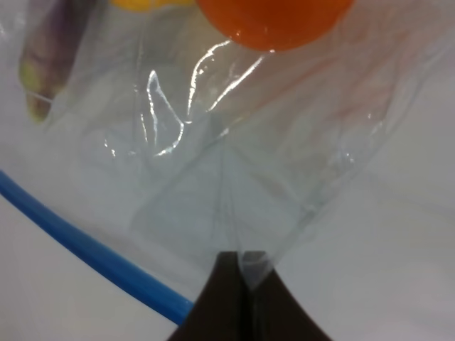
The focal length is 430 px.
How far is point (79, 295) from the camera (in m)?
0.287
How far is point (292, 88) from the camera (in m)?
0.233
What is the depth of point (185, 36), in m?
0.268
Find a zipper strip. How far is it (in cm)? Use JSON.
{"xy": [93, 249], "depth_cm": 28.8}
